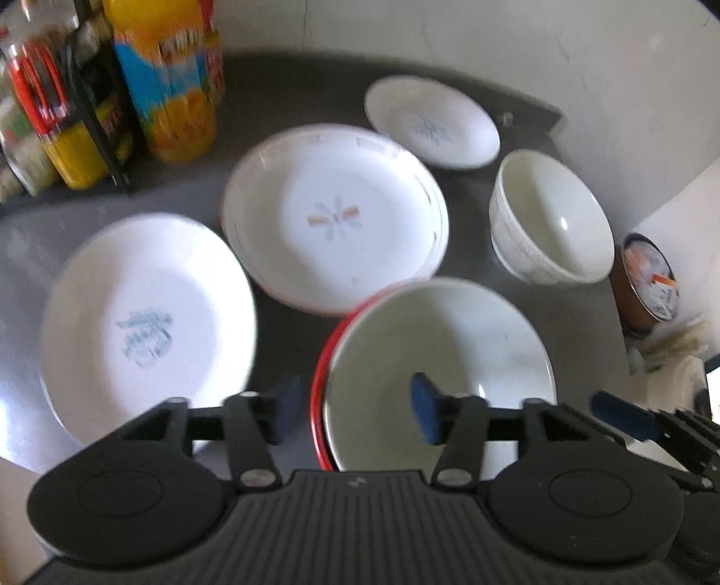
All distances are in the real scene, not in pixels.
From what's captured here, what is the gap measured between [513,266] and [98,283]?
38.2 centimetres

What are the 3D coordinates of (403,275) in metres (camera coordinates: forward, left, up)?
(0.286, -0.039, 0.019)

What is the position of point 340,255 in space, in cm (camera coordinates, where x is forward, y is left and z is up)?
(29.0, 1.5, 3.7)

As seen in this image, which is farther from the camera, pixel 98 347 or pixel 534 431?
pixel 98 347

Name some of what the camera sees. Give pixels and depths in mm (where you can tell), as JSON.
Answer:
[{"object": "flower-patterned plate", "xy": [335, 216], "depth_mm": 303}, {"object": "patterned bowl", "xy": [549, 221], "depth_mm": 339}, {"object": "blue-printed plate", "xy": [144, 324], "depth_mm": 233}, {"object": "orange juice bottle", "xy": [167, 81], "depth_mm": 203}, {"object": "white bowl", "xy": [441, 360], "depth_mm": 204}, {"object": "red bowl", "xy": [321, 387]}]

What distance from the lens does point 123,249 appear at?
236 millimetres

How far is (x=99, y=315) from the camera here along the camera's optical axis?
0.224 meters

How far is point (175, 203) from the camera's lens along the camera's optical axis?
28.5cm

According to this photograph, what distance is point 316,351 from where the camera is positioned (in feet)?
0.843

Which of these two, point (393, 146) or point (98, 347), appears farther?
point (393, 146)

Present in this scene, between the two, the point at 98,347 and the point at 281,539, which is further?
the point at 98,347

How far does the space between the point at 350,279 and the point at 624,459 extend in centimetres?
24.7

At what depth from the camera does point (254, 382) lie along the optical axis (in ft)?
0.785

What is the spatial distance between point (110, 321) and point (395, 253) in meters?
0.261

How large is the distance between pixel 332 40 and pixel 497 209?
29.8 centimetres

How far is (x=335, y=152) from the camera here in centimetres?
31.9

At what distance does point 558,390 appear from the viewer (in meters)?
0.271

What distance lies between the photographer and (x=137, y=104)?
0.217 m
